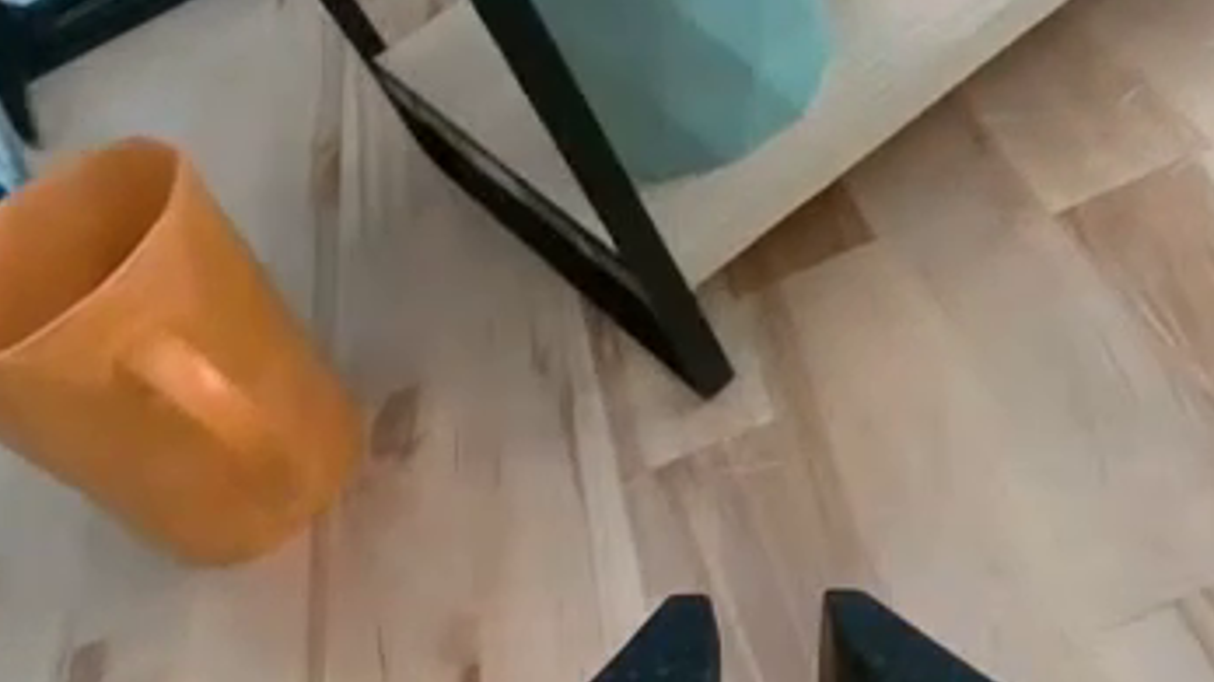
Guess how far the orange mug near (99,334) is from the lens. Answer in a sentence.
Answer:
The picture puts the orange mug near (99,334) at a depth of 26.3 cm.
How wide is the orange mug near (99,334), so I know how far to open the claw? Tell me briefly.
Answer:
Width-wise, the orange mug near (99,334) comes in at 7.5 cm.
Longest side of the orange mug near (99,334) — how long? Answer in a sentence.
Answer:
The real-world length of the orange mug near (99,334) comes to approximately 12.1 cm.
